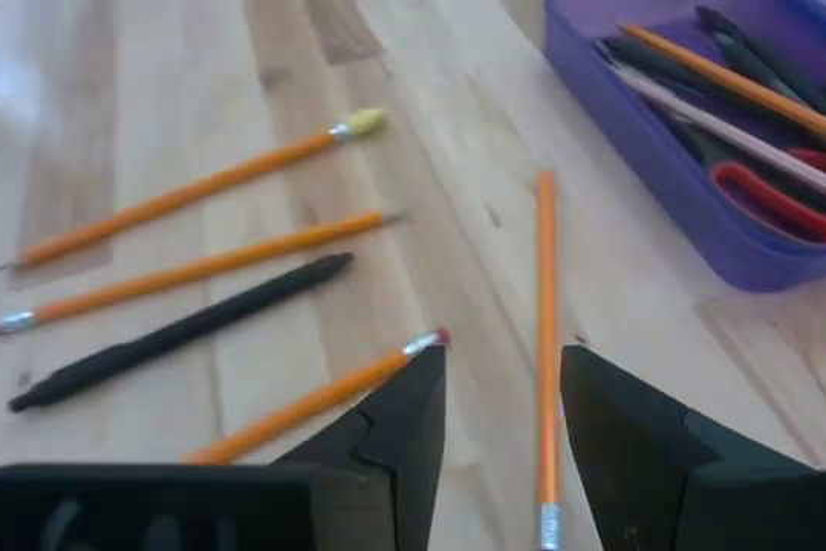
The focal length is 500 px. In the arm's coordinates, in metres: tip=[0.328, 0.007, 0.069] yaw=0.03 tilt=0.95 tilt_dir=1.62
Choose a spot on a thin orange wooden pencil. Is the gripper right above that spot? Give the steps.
Thin orange wooden pencil: pixel (549, 482)
Spot straight below the gripper: (493, 461)
Gap right in the image: about 0.019 m
Gap up in the image: about -0.009 m
Image right, in the arm's axes = (cos(yaw), sin(yaw)) = (cos(0.03), sin(0.03)) = (1.000, 0.030)
Image up, in the arm's axes = (-sin(yaw), cos(yaw)) = (-0.030, 1.000)
Move = gap right * image right + gap up * image up = 0.019 * (1.000, 0.030) + (-0.009) * (-0.030, 1.000) = (0.019, -0.008) m
Target = tip + move = (0.328, 0.007) + (0.019, -0.008) = (0.347, -0.001) m
Distance to move = sqrt(0.019^2 + (-0.008)^2) = 0.021 m
Lined up (within 0.02 m)? 0.021 >= 0.02, so no
